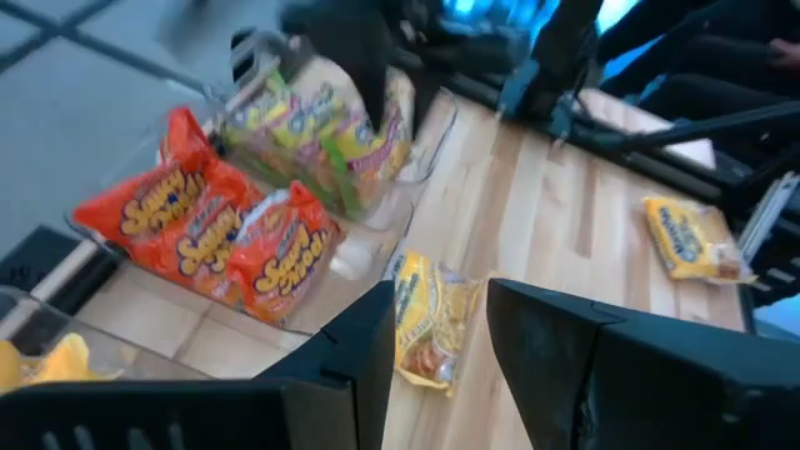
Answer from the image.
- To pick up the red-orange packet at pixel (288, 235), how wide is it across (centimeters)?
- 11.0 centimeters
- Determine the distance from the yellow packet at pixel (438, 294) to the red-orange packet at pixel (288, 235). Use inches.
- 6.6 inches
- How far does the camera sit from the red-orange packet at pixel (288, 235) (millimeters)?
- 352 millimeters
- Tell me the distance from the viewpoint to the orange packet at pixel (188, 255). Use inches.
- 13.8 inches
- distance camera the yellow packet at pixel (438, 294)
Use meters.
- 0.425 meters
